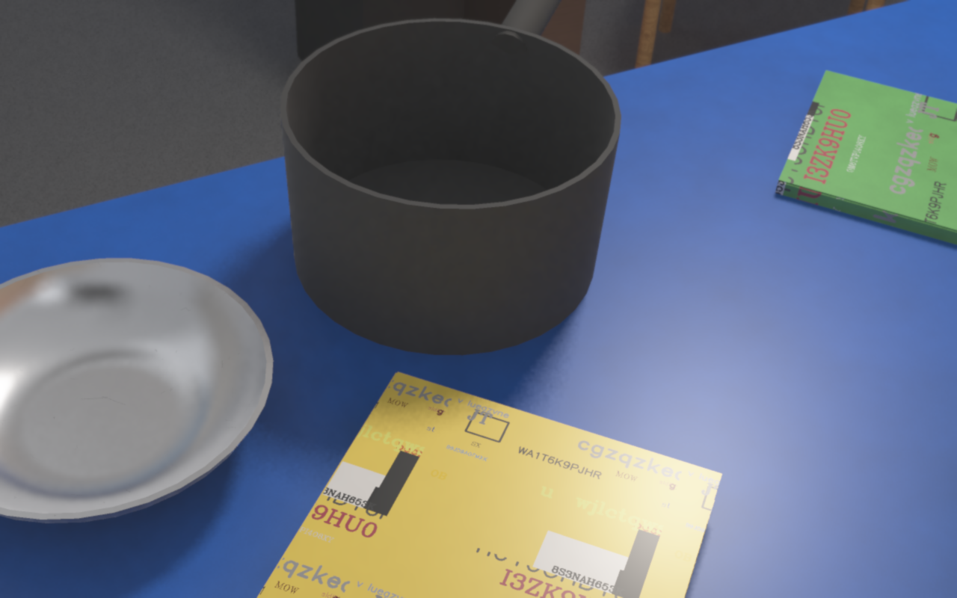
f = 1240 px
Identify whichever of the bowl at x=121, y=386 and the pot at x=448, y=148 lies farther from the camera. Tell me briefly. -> The pot sits farther back.
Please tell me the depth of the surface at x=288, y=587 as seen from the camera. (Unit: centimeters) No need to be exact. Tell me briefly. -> It's roughly 49cm from the lens.
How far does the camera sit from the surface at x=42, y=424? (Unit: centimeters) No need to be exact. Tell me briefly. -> That's 57cm.
